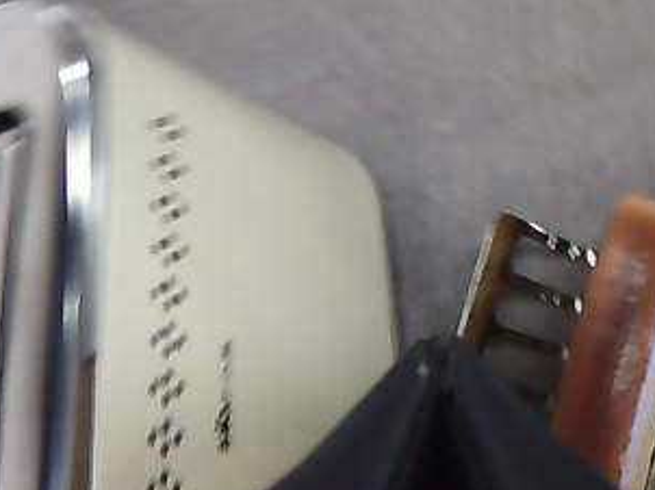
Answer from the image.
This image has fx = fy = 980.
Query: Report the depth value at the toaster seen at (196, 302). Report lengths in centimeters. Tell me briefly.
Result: Looks like 30.7 centimeters.
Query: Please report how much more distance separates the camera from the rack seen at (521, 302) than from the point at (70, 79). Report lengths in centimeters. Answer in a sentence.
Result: That's about 7.1 centimeters.
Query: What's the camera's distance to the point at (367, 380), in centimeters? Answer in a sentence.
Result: I'd estimate 37.7 centimeters.
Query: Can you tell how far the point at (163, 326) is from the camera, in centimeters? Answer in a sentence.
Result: The point at (163, 326) sits about 29.4 centimeters away.
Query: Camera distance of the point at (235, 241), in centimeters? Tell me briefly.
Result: 33.1 centimeters.
